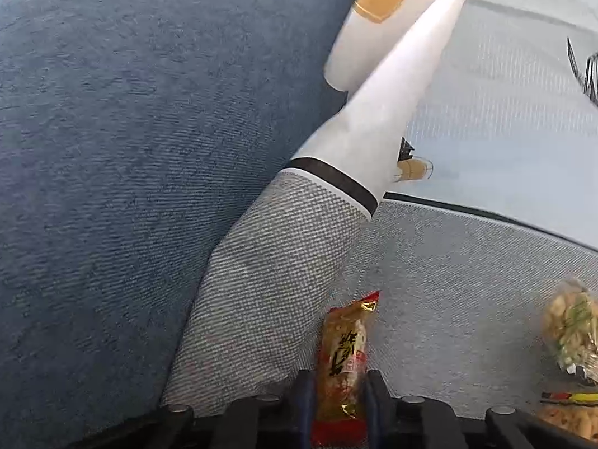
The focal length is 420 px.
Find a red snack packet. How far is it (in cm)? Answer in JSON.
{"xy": [338, 425], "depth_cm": 14.7}
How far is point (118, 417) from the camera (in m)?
0.09
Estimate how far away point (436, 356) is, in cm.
18.5
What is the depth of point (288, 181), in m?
0.13
